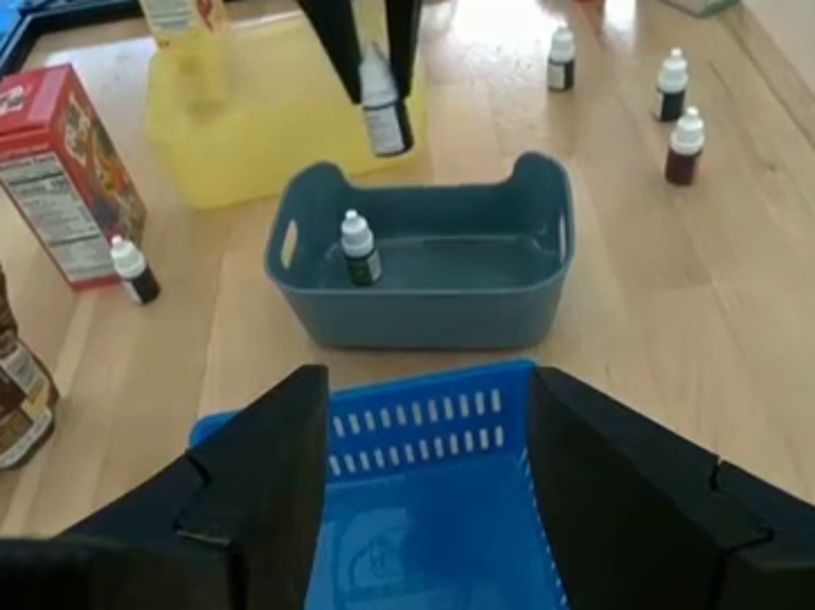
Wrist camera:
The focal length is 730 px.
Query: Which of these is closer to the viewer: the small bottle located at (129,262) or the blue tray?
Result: Of the blue tray and the small bottle located at (129,262), the one nearer the lens is the blue tray.
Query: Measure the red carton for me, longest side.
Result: The maximum extent of the red carton is roughly 13.4 cm.
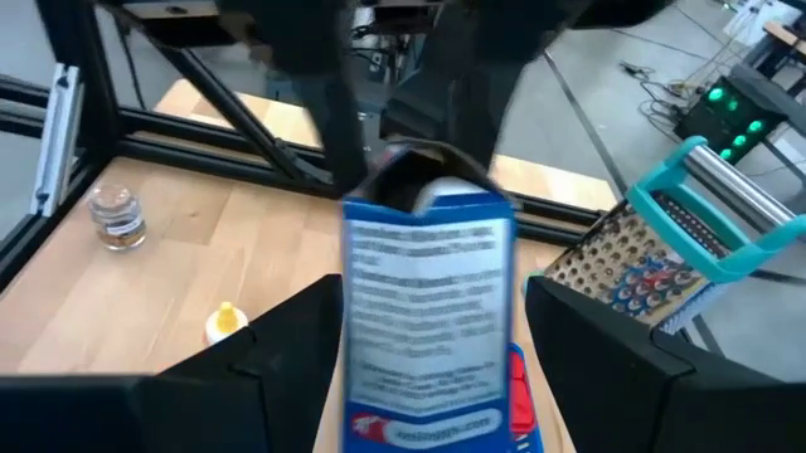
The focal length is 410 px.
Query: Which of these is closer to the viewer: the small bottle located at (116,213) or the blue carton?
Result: Of the blue carton and the small bottle located at (116,213), the one nearer the lens is the blue carton.
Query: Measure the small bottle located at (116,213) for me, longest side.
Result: The maximum extent of the small bottle located at (116,213) is roughly 6.4 cm.
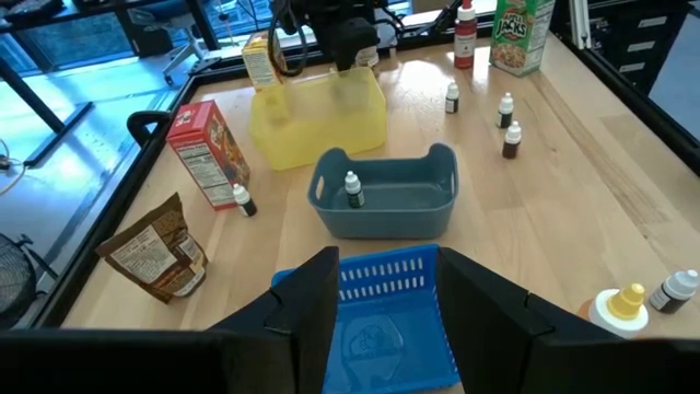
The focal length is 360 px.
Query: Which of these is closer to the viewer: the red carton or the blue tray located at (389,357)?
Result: Of the blue tray located at (389,357) and the red carton, the one nearer the lens is the blue tray.
